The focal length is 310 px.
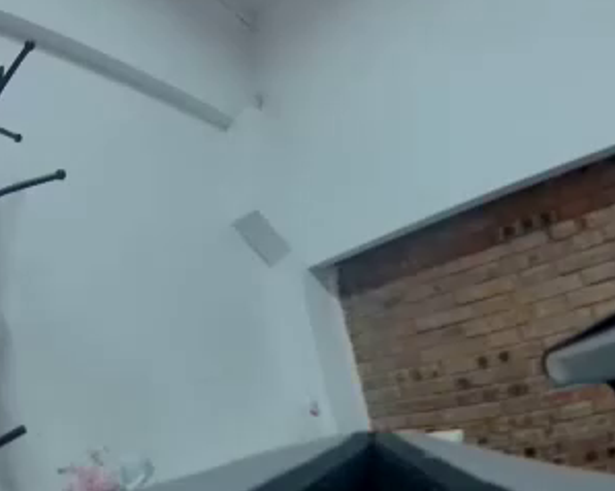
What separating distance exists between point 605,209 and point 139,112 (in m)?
1.587

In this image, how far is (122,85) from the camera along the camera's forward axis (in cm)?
103.1

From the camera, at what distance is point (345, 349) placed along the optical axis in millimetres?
1196

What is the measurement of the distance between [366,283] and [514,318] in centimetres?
56.9

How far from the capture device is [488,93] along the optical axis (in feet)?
2.821

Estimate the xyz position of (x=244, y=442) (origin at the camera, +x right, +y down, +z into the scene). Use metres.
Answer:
(-0.219, 0.617, 0.881)

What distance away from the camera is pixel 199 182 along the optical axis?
1.163m

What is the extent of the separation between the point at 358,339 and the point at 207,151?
96.6 cm

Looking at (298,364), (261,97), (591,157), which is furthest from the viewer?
(261,97)

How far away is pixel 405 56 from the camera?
1.060 m

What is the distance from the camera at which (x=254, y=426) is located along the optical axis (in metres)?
0.933

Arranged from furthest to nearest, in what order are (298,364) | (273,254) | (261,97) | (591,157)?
(261,97) > (273,254) > (298,364) > (591,157)

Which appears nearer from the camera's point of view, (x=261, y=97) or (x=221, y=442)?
(x=221, y=442)

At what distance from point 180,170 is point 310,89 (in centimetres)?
64.8

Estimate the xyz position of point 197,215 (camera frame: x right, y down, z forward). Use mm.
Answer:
(-390, -109, 1104)

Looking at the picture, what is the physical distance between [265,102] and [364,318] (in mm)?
1120

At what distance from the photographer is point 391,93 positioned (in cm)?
107.7

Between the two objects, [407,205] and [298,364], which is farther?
[298,364]

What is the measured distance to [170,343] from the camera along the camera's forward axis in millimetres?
860

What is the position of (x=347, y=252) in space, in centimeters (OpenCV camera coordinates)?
(14.5, 2.5, 112.7)

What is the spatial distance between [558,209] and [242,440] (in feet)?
4.121

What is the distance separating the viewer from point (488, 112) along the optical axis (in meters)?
0.854

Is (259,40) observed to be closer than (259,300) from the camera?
No
